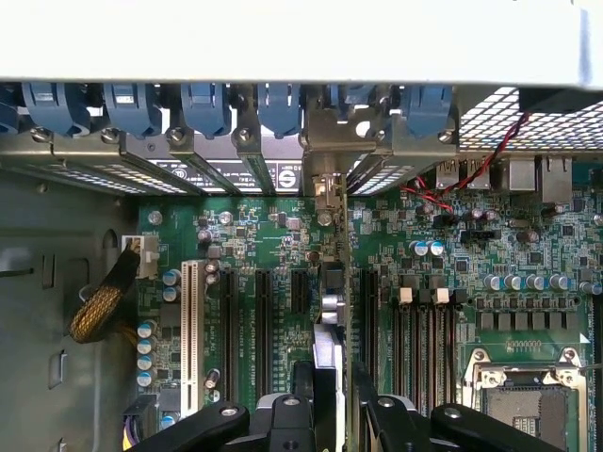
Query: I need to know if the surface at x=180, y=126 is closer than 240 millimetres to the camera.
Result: Yes
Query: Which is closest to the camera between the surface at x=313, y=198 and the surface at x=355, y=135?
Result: The surface at x=355, y=135
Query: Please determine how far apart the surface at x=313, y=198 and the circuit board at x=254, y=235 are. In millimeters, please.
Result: Approx. 41 millimetres
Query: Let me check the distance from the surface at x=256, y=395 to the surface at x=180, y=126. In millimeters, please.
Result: Approx. 167 millimetres
